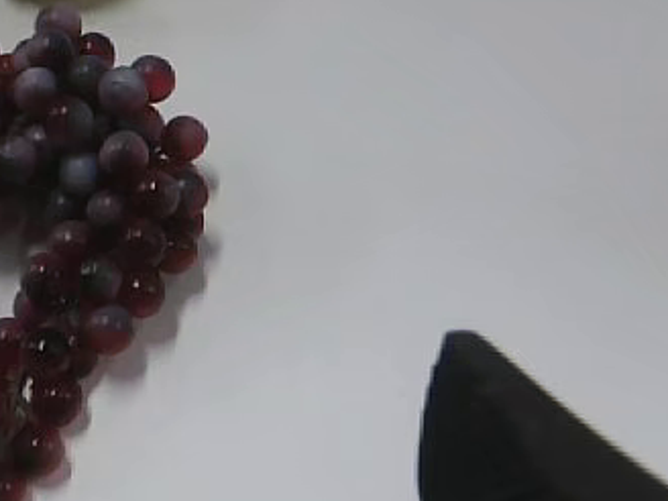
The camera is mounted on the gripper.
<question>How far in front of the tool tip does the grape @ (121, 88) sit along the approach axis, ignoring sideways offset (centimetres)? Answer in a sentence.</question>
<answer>The remaining forward travel before the fingers are even with the grape @ (121, 88) is 24.9 cm.</answer>
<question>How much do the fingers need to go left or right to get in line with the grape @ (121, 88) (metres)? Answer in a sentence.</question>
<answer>The side-to-side move that centers the gripper on the grape @ (121, 88) is 0.026 m to the left.</answer>
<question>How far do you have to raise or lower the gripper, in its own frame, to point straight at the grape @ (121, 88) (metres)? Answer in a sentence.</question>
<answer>In the end effector's frame, the vertical correction needed to align with the grape @ (121, 88) is 0.035 m down.</answer>
